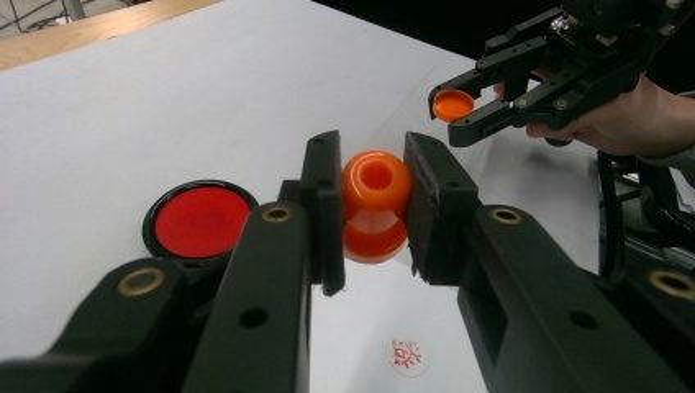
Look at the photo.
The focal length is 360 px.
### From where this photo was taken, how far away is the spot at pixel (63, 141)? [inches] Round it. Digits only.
10

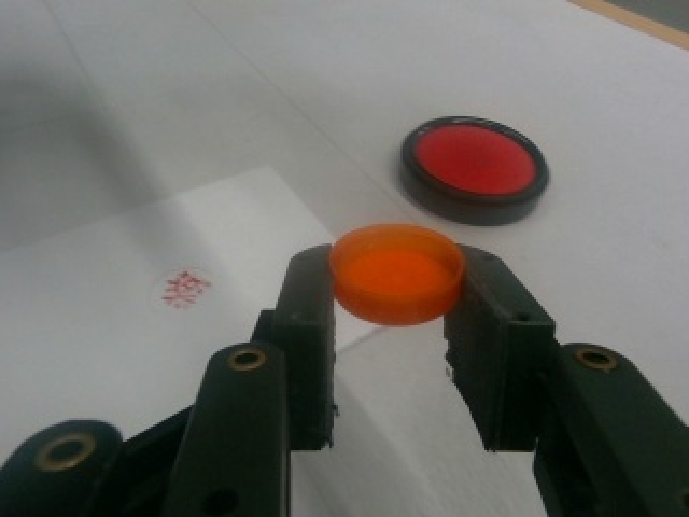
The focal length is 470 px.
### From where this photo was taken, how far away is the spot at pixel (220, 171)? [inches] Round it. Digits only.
9

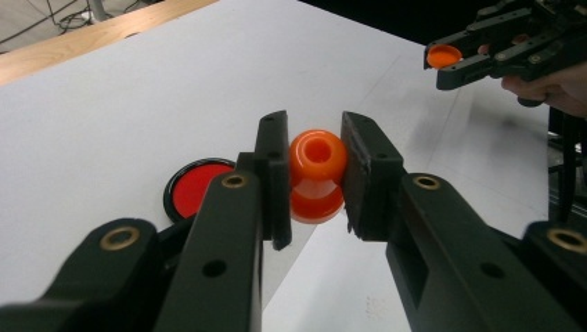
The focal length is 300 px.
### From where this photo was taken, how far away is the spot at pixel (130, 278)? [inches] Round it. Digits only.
2

